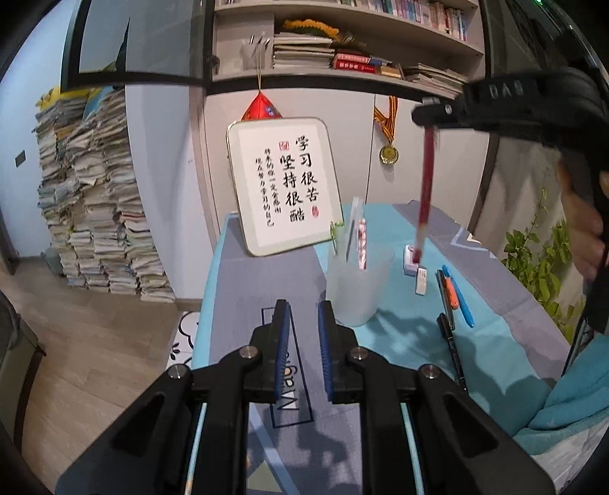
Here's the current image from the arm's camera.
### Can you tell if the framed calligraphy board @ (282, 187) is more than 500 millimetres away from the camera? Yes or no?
no

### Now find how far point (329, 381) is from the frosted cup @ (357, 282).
approx. 176 millimetres

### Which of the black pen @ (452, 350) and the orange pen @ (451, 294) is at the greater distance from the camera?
the orange pen

